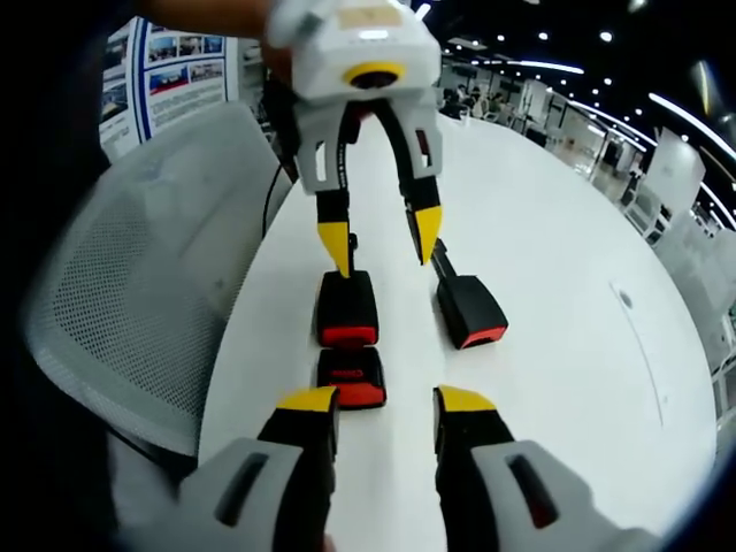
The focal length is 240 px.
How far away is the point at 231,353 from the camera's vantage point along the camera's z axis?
0.18 metres

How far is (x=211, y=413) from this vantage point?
0.476 ft

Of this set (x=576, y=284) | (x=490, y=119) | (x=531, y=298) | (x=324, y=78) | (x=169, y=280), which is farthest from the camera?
(x=490, y=119)

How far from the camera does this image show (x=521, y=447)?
0.05m

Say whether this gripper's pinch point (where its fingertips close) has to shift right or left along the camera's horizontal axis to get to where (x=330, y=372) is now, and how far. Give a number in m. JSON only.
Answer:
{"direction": "left", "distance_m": 0.034}

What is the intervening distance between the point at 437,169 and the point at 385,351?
14.9cm

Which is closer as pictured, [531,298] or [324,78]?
[324,78]

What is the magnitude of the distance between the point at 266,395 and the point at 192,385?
0.08m

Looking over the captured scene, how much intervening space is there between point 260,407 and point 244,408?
0.57 inches

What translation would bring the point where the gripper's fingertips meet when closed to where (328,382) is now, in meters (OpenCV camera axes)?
(-0.035, 0.004, 0.023)

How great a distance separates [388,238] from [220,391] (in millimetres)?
253

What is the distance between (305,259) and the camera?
269mm

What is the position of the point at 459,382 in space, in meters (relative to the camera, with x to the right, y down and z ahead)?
(0.071, 0.085, 0.185)

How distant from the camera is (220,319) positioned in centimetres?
23.0

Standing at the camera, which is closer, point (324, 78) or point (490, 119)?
point (324, 78)

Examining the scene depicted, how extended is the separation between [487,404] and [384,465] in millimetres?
107

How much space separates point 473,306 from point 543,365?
105 millimetres

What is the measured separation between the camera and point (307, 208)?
1.116 ft

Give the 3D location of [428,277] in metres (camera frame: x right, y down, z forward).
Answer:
(0.058, -0.005, 0.263)

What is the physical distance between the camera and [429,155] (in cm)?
14.5

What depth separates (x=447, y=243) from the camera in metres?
0.31

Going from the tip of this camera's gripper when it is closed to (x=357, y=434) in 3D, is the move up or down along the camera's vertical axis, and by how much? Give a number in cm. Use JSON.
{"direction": "down", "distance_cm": 5.0}

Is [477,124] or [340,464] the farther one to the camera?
[477,124]

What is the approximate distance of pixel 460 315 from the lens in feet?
0.65

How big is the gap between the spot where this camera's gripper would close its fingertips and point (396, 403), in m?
0.06

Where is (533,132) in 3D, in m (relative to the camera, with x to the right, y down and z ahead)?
(3.476, -3.304, 3.779)

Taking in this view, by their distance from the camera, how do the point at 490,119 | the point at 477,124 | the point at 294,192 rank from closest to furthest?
the point at 294,192
the point at 477,124
the point at 490,119
